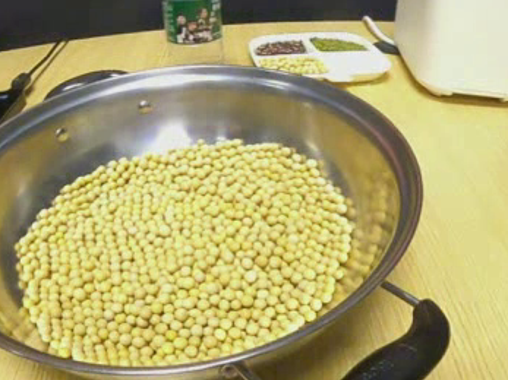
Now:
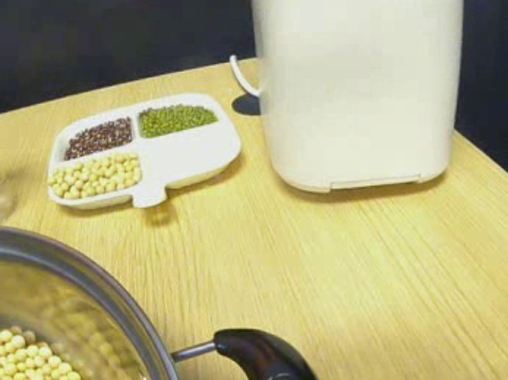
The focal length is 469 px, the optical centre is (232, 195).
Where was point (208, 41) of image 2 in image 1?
[345, 5]
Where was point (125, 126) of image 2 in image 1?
[299, 44]
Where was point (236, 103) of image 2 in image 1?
[376, 44]
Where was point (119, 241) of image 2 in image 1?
hidden
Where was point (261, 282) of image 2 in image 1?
[410, 130]
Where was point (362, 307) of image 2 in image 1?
[469, 147]
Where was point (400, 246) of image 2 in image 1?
[488, 126]
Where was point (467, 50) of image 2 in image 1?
out of view
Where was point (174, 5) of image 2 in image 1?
out of view
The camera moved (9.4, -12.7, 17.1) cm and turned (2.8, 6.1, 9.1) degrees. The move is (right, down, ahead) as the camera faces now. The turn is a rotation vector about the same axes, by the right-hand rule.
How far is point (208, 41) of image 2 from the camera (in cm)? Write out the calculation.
Same point in image 1: (345, 5)
Lens distortion: too large to triangulate
Depth ≈ 64.2 cm
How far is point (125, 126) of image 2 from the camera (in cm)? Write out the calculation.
Same point in image 1: (299, 44)
Lens distortion: too large to triangulate
Depth ≈ 43.9 cm
